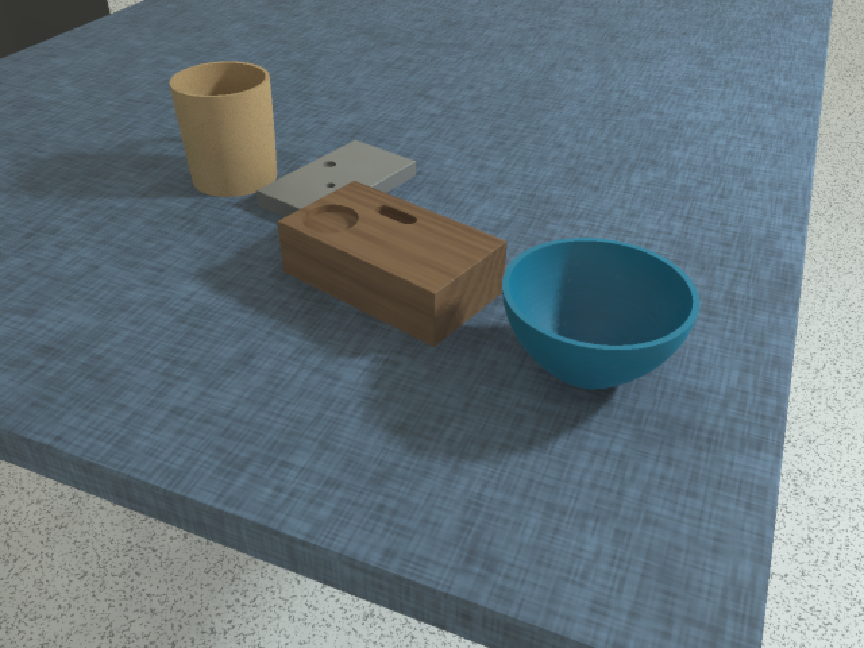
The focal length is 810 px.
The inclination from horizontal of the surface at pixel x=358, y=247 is 0°.
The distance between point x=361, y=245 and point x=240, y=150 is 0.179 m.
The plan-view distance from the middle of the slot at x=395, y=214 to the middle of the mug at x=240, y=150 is 0.200 m.
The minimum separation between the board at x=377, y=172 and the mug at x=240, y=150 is 0.016 m.
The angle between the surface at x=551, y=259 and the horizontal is 77°.
